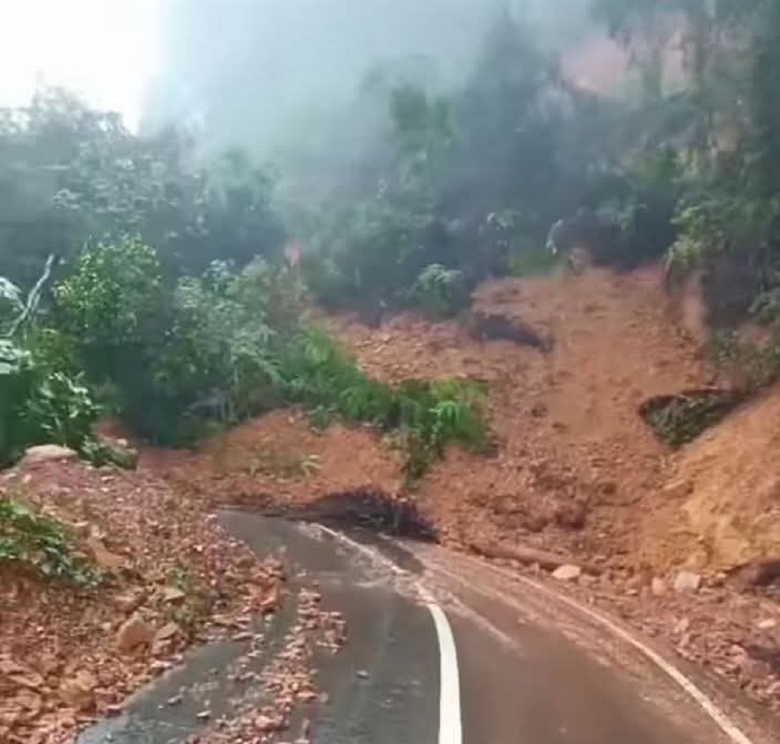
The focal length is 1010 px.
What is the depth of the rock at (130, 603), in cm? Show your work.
Edge pixels: (114, 602), (143, 599)
Real span ≈ 21.3 cm
Apparent span = √((143 − 114)² + (602 − 599)²) = 29 px
Distance = focal length × real span ÷ apparent span = 1010 × 21.3 ÷ 29 = 741.8 cm
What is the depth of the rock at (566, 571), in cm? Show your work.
Edge pixels: (551, 573), (582, 573)
Real span ≈ 36.3 cm
Apparent span = 582 − 551 = 31 px
Distance = focal length × real span ÷ apparent span = 1010 × 36.3 ÷ 31 = 1182.7 cm
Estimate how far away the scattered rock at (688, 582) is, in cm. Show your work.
Edge pixels: (673, 581), (701, 581)
Real span ≈ 29.3 cm
Apparent span = 701 − 673 = 28 px
Distance = focal length × real span ÷ apparent span = 1010 × 29.3 ÷ 28 = 1056.9 cm
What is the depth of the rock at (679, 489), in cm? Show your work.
Edge pixels: (664, 492), (692, 484)
Real span ≈ 37.7 cm
Apparent span = √((692 − 664)² + (492 − 484)²) = 29 px
Distance = focal length × real span ÷ apparent span = 1010 × 37.7 ÷ 29 = 1313.0 cm
